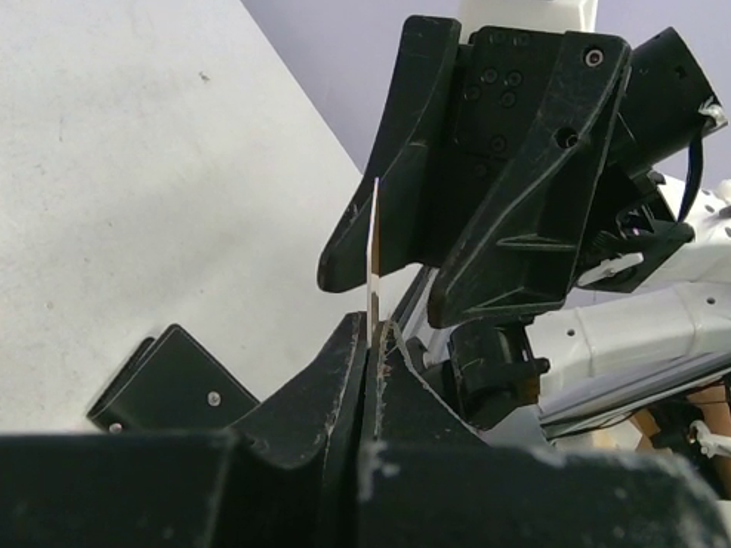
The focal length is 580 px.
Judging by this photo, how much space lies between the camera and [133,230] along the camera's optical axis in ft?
1.391

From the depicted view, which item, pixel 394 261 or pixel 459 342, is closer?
pixel 394 261

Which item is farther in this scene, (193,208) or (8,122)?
(193,208)

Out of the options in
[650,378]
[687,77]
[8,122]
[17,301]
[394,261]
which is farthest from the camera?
[650,378]

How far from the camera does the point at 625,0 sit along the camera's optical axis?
635 mm

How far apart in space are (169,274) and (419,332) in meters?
0.325

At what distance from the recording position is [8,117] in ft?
1.265

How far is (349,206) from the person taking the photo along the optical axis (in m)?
0.195

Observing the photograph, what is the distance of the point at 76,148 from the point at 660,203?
39.2 centimetres

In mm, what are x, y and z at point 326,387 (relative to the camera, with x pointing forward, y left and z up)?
(97, 6, -19)

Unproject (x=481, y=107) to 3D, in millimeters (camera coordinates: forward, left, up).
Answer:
(231, -47, 67)

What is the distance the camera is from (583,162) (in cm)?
20.5

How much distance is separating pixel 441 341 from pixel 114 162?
0.397 meters

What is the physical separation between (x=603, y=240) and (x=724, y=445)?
1.226 m

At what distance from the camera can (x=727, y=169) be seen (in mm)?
683

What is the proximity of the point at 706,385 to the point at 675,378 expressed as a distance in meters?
0.040

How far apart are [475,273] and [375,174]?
0.175 feet

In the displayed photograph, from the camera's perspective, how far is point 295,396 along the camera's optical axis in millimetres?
94

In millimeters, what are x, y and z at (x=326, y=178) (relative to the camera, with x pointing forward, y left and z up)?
(686, 45, 112)

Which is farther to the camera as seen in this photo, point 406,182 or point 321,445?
point 406,182

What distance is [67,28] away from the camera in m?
0.467

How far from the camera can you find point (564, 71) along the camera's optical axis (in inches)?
7.88

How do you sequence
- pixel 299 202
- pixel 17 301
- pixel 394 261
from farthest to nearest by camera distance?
pixel 299 202
pixel 17 301
pixel 394 261
